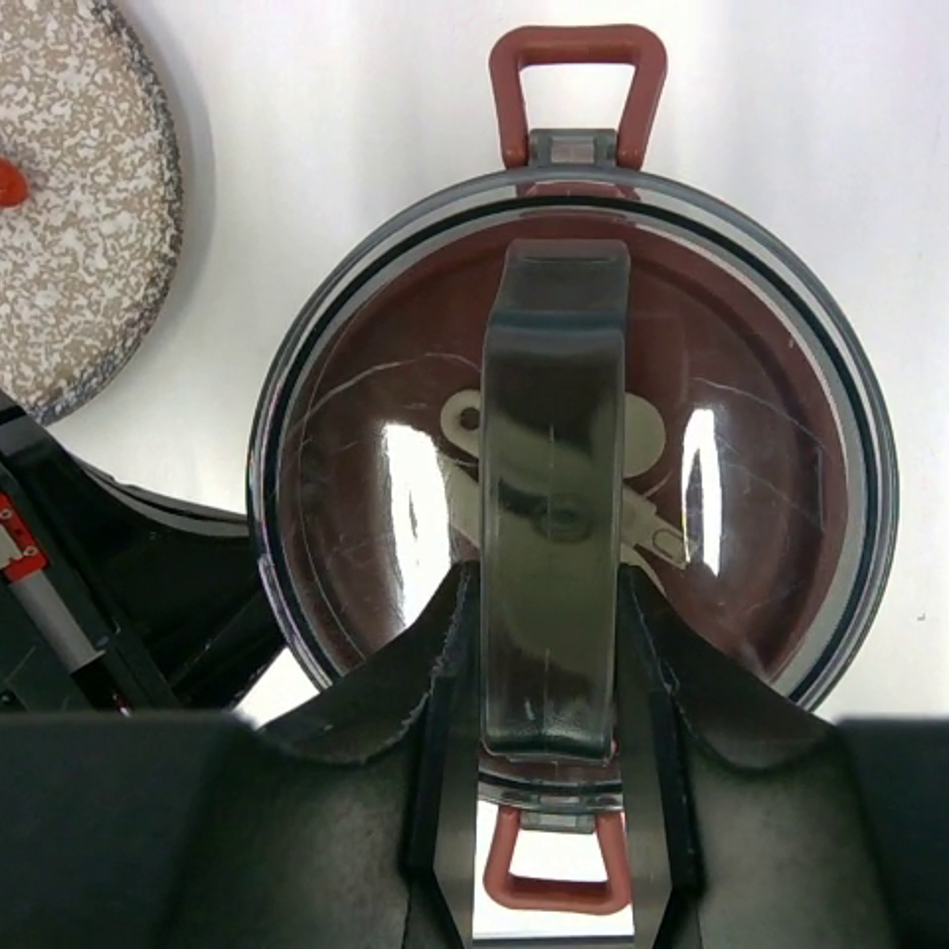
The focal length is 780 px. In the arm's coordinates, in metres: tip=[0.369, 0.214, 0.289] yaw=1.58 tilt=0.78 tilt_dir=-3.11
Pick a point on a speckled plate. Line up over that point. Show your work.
Speckled plate: pixel (46, 84)
Where the gripper would land: (552, 583)
Gap right in the picture ≈ -0.266 m
Gap up in the picture ≈ 0.201 m
Picture right, in the arm's axes = (cos(yaw), sin(yaw)) = (cos(1.58), sin(1.58)) = (-0.009, 1.000)
Picture up, in the arm's axes = (-sin(yaw), cos(yaw)) = (-1.000, -0.009)
Move = gap right × picture right + gap up × picture up = -0.266 × (-0.009, 1.000) + 0.201 × (-1.000, -0.009) = (-0.199, -0.268) m
Target = tip + move = (0.369, 0.214) + (-0.199, -0.268) = (0.170, -0.054) m
Distance to move = √((-0.199)² + (-0.268)²) = 0.334 m
Lined up before moving (within 0.02 m)? 0.334 ≥ 0.02, so no
